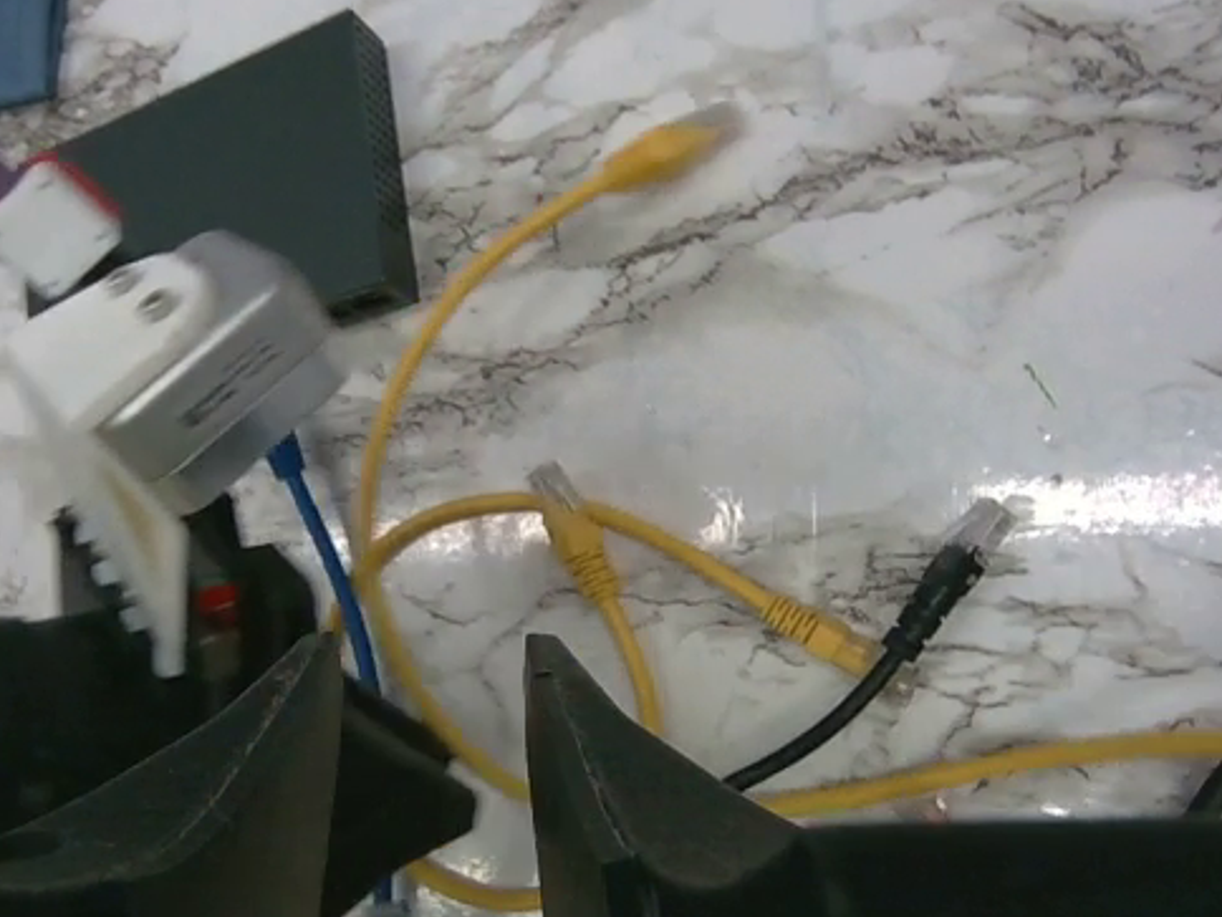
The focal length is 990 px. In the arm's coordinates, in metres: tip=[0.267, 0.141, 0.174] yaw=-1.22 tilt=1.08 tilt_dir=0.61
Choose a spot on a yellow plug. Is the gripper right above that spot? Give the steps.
Yellow plug: at (667, 152)
Where the gripper would land: (681, 667)
Error right in the picture ≈ 0.005 m
Error up in the picture ≈ 0.158 m
Picture right, in the arm's axes = (cos(yaw), sin(yaw)) = (cos(-1.22), sin(-1.22)) = (0.344, -0.939)
Picture up, in the arm's axes = (-sin(yaw), cos(yaw)) = (0.939, 0.344)
Move = error right × picture right + error up × picture up = 0.005 × (0.344, -0.939) + 0.158 × (0.939, 0.344) = (0.150, 0.050) m
Goal = tip + move = (0.267, 0.141) + (0.150, 0.050) = (0.417, 0.191) m
Length of the move = √(0.150² + 0.050²) = 0.158 m
Lined up (within 0.02 m)? 0.158 ≥ 0.02, so no
